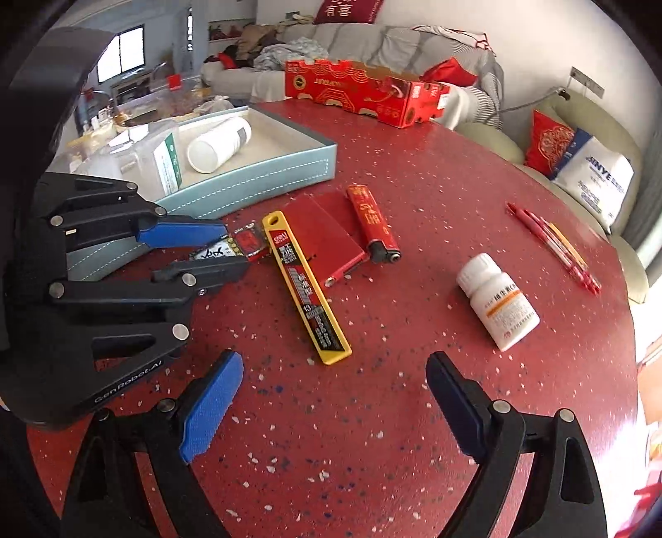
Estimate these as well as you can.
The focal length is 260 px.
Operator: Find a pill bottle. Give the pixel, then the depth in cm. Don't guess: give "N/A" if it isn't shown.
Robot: [497, 301], 12.6 cm
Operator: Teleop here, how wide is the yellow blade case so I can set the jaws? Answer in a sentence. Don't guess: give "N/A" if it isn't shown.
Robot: In reality, the yellow blade case is 1.5 cm wide.
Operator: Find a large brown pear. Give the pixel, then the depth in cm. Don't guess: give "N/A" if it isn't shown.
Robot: N/A
